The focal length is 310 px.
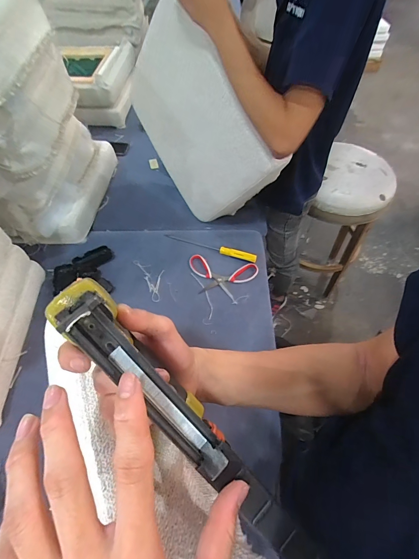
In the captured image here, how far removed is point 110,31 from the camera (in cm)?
177.0

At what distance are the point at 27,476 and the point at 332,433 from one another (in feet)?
1.215

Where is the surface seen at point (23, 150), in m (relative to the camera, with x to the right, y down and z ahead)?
(-0.431, -0.299, 0.731)

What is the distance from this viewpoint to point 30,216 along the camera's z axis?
0.892 metres

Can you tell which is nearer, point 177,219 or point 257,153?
point 257,153

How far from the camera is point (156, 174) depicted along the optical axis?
1183mm

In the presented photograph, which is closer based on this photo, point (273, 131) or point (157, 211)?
point (273, 131)

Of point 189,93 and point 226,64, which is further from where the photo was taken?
point 189,93

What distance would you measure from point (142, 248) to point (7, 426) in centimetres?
56.5

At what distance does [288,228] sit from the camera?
102.6 cm

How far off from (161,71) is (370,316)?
1510 millimetres

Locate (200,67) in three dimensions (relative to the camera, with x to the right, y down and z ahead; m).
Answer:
(-0.018, -0.465, 0.670)

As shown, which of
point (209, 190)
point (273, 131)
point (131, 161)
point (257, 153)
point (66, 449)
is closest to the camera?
point (66, 449)

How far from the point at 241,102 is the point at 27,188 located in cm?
59.7

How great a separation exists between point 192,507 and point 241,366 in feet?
0.466

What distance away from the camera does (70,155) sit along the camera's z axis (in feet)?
3.322

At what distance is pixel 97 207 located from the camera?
1030 millimetres

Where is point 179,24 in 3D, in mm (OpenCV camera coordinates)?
(-60, -523, 629)

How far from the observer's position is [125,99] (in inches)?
52.97

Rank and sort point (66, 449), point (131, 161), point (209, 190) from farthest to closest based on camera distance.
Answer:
point (131, 161) → point (209, 190) → point (66, 449)

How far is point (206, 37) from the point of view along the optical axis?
23.94 inches

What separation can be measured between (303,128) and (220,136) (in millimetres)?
214

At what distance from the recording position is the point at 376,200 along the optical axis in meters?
1.135
